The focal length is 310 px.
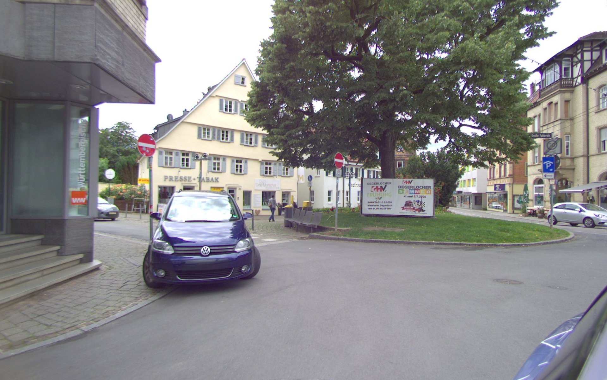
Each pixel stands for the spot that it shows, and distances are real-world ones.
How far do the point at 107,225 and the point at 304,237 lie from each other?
991 cm

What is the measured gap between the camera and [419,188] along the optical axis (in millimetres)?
15369

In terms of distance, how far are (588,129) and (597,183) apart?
4930mm

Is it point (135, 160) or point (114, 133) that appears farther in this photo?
point (114, 133)

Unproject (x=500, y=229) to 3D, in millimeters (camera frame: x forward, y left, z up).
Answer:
(11058, -7096, -1456)

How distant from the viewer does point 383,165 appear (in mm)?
16644

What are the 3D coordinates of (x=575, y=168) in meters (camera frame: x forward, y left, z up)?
(27.39, -24.13, 1.49)

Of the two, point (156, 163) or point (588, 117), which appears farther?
point (588, 117)

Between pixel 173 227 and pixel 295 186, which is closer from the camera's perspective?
pixel 173 227

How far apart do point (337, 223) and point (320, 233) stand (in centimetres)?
201

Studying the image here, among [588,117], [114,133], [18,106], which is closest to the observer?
[18,106]

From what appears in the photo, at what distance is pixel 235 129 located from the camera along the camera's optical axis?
27.4 metres

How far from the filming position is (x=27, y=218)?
19.3ft

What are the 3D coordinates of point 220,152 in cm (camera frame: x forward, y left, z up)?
(2688, 674, 280)

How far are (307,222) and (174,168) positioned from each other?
16.5m

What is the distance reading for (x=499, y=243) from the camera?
31.1ft

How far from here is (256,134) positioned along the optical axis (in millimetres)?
28317

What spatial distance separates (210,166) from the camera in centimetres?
2656

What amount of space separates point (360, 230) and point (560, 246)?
19.2 feet

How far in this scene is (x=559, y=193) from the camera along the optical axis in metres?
27.5

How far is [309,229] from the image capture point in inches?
540

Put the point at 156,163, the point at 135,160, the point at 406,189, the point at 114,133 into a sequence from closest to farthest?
the point at 406,189 → the point at 156,163 → the point at 135,160 → the point at 114,133

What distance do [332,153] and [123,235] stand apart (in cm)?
873
